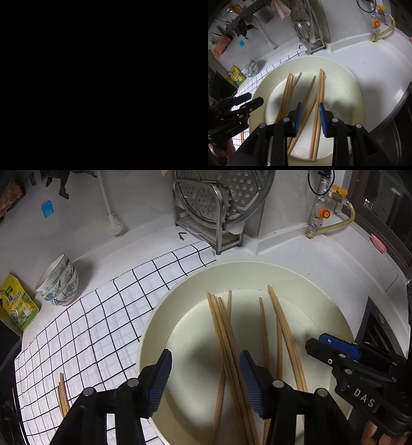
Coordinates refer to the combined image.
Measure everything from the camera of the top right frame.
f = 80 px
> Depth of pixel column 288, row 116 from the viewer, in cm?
Maybe 8.7 cm.
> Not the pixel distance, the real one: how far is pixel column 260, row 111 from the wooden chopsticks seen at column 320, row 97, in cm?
Best guess: 19.7 cm.
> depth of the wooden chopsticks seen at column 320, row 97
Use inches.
Somewhere near 7.4 in.
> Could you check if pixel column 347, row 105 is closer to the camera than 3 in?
nope
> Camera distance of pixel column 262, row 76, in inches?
Looks like 14.5 in.
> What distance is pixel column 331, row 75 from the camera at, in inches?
Approximately 8.3 in.
